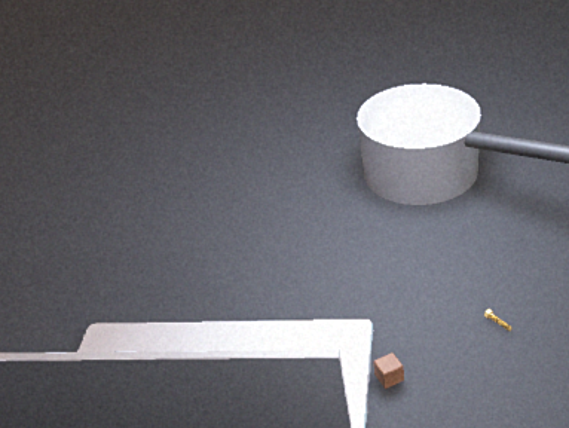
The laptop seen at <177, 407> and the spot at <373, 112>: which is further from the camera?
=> spot at <373, 112>
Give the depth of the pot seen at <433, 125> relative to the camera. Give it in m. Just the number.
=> 1.3
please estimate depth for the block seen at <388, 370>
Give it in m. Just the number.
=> 0.9
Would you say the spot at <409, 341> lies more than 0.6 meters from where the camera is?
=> yes
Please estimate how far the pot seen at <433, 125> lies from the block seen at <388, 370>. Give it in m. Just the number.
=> 0.5
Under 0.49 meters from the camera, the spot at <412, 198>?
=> no
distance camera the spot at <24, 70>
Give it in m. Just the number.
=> 1.7
